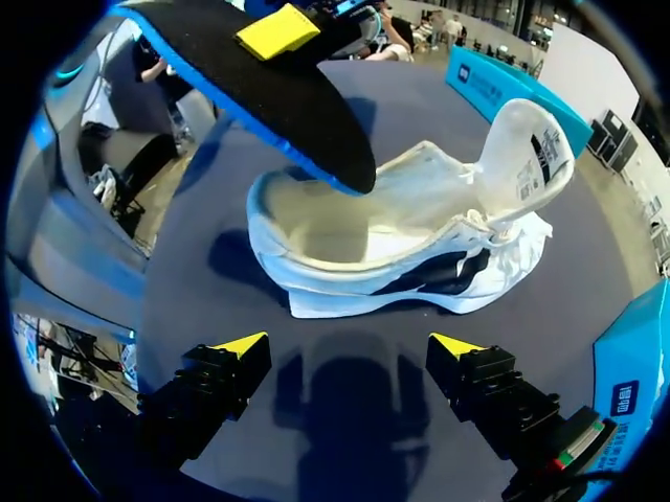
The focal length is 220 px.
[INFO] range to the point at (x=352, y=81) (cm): 45
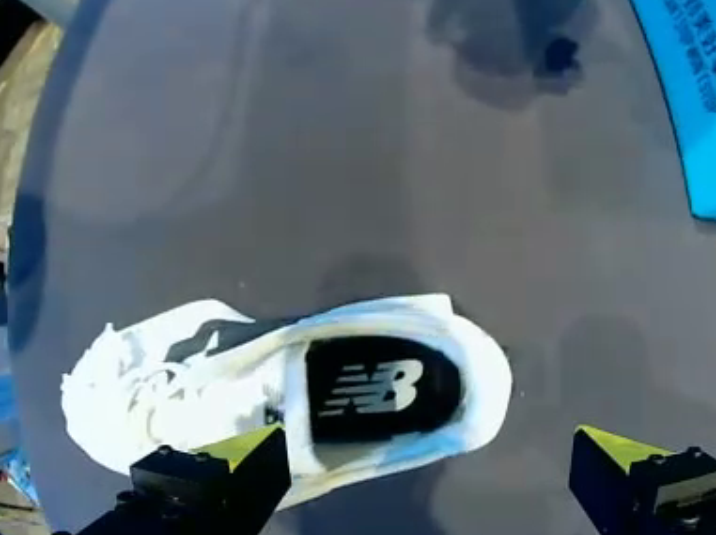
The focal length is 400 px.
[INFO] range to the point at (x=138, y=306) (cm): 26
